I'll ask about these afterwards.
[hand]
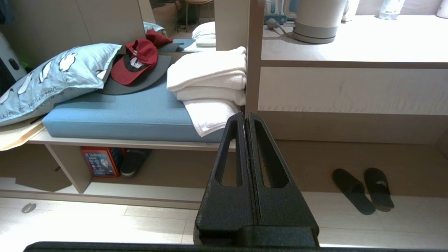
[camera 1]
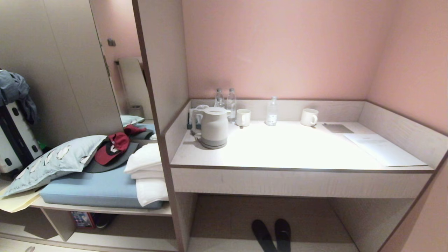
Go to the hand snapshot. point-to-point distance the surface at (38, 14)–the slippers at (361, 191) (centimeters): 177.5
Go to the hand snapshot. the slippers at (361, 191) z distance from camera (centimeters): 114.3
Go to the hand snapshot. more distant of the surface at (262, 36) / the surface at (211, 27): surface at (211, 27)
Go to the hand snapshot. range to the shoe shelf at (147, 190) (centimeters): 112.1
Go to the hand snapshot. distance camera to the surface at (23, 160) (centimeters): 129.7
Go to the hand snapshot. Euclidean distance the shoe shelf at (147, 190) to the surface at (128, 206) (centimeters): 13.6
